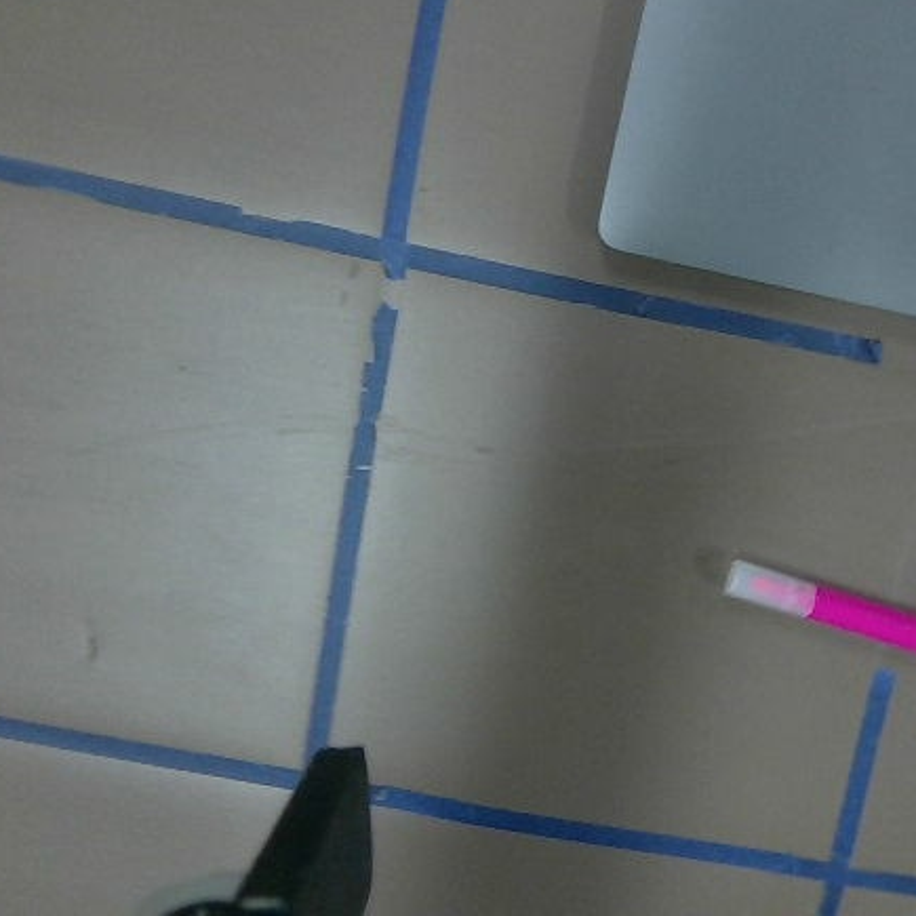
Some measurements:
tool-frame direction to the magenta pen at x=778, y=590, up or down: down
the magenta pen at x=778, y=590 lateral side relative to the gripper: right
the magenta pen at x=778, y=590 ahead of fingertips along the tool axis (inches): 10
